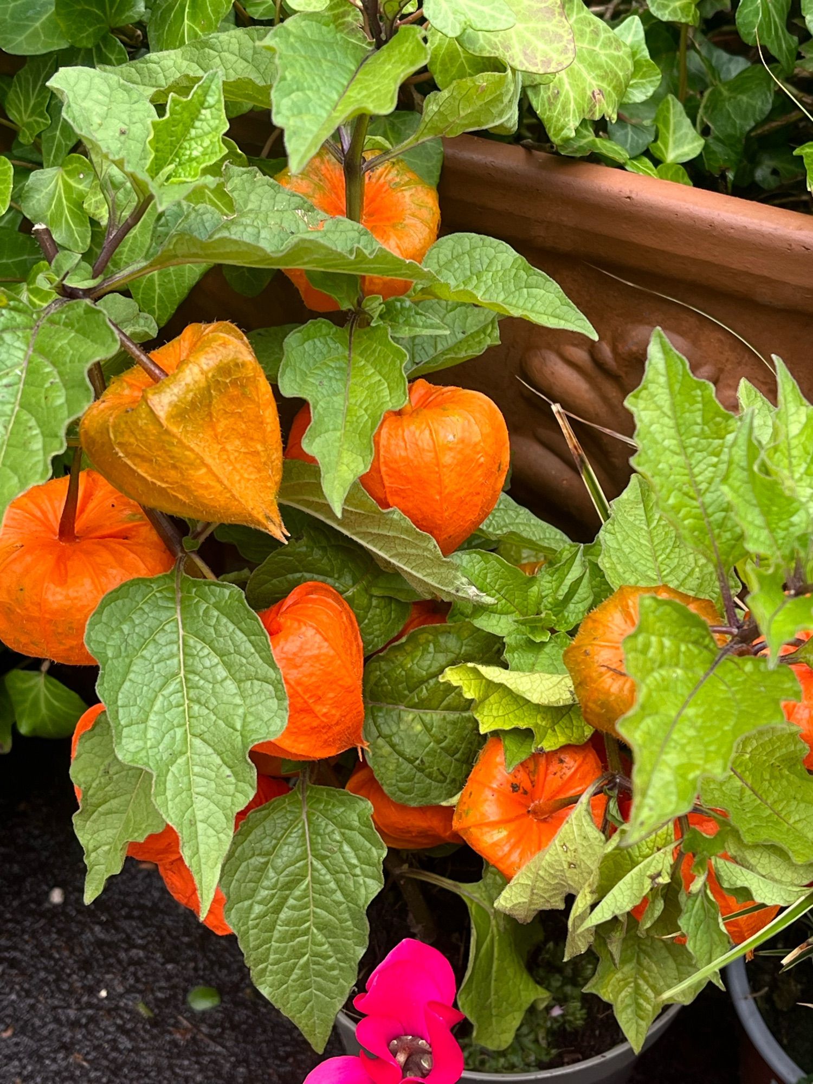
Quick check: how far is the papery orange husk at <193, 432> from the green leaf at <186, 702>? I get 2.6 inches.
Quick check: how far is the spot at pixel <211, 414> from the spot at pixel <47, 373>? I get 1.6 inches.
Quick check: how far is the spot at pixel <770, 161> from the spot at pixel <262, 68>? I get 8.1 inches.
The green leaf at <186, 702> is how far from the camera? Close to 15.7 inches.
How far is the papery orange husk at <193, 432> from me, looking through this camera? It's about 15.0 inches away.
